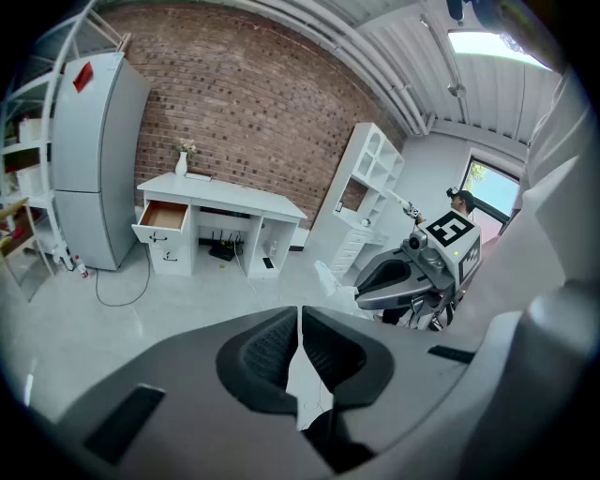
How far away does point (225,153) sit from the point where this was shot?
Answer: roughly 1.27 metres
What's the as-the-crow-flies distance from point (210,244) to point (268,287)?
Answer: roughly 0.95 metres
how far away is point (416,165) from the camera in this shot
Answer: roughly 2.12 metres
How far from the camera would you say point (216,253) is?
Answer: roughly 1.53 metres
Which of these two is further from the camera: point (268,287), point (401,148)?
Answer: point (401,148)
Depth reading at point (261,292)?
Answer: roughly 1.37 metres
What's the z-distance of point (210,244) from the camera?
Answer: roughly 1.64 metres
